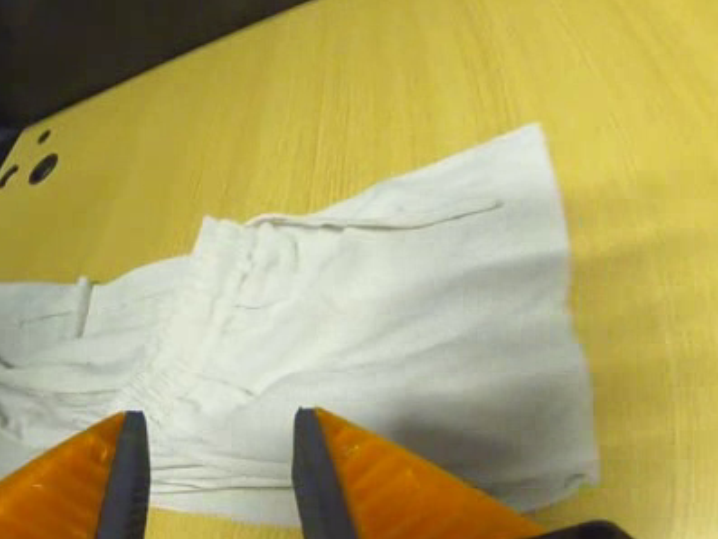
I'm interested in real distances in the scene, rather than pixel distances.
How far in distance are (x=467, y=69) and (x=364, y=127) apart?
4.25 inches

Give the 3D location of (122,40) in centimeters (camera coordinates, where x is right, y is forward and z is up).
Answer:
(-29.3, 63.6, 32.8)

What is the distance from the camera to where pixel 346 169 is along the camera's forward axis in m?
0.467

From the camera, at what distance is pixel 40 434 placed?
0.406m

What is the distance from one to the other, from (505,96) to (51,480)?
0.422m

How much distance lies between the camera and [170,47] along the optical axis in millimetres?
671

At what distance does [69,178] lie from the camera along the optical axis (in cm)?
68.6

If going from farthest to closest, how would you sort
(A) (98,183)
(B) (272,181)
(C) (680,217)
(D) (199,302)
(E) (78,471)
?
(A) (98,183), (B) (272,181), (D) (199,302), (C) (680,217), (E) (78,471)

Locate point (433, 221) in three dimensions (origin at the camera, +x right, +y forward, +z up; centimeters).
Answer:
(4.6, 35.4, 3.2)

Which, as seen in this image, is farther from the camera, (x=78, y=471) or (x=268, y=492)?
(x=268, y=492)

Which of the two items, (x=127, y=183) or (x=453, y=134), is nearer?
(x=453, y=134)

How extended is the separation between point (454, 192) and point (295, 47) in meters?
0.355

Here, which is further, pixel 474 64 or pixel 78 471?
pixel 474 64

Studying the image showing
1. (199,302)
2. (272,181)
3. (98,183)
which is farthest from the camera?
(98,183)

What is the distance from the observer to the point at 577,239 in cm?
33.3

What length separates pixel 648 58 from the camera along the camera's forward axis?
38.0cm

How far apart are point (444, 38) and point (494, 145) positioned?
0.629ft

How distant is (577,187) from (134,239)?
0.406 m

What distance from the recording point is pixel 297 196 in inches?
18.72

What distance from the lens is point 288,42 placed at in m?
0.621

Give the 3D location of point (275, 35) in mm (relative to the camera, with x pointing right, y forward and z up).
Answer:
(-91, 642, 318)

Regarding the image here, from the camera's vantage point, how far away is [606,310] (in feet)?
0.986

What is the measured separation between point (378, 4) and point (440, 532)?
0.611m
